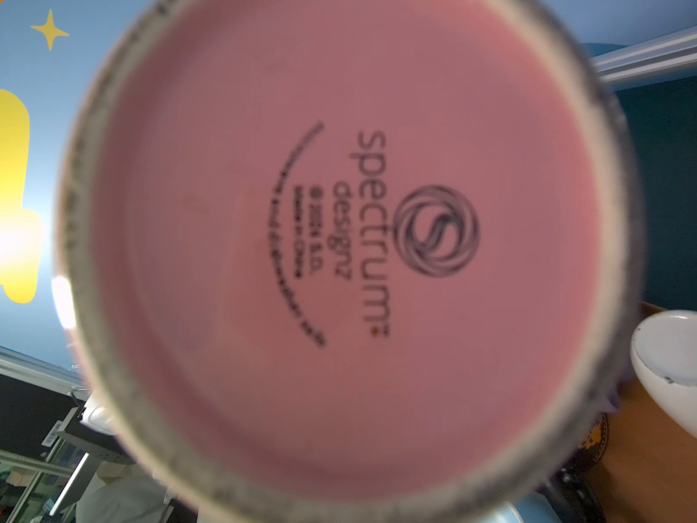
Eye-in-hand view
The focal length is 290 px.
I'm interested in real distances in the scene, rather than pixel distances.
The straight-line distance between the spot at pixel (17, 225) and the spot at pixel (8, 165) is 4.3 in.
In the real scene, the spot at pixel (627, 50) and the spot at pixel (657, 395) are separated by 17.1 in, point to point.
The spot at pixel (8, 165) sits 20.3 in from the camera.
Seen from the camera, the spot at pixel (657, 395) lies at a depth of 9.4 in.
